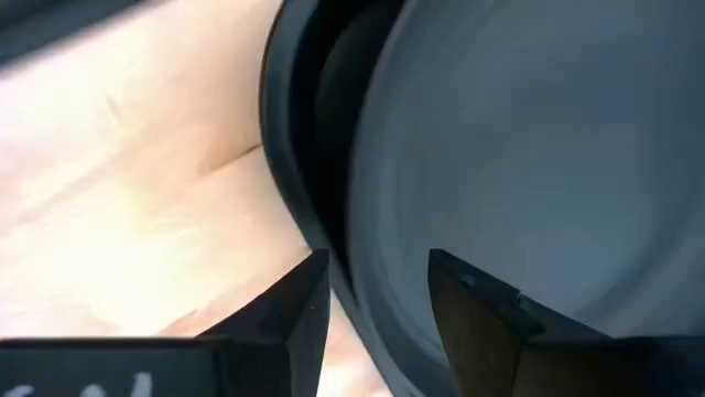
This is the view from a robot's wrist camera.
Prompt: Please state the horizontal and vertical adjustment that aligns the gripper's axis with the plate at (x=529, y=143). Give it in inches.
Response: Right by 2.9 inches, up by 0.9 inches

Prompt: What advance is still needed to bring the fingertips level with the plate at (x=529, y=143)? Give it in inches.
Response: About 2.7 inches

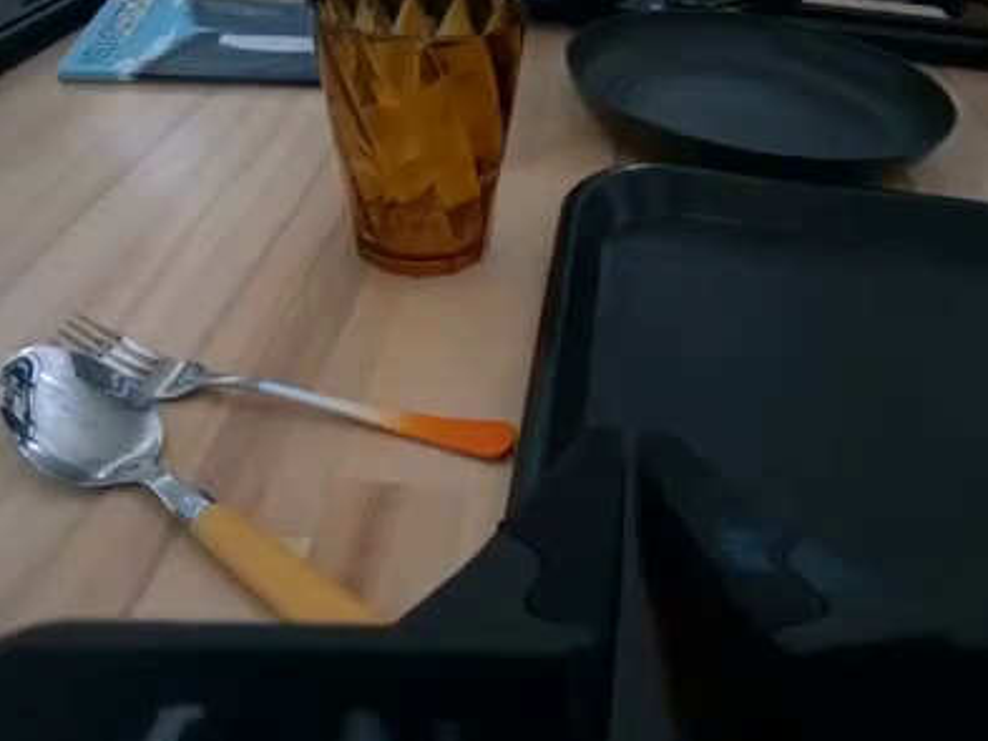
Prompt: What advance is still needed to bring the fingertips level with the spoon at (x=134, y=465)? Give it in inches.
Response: About 5.3 inches

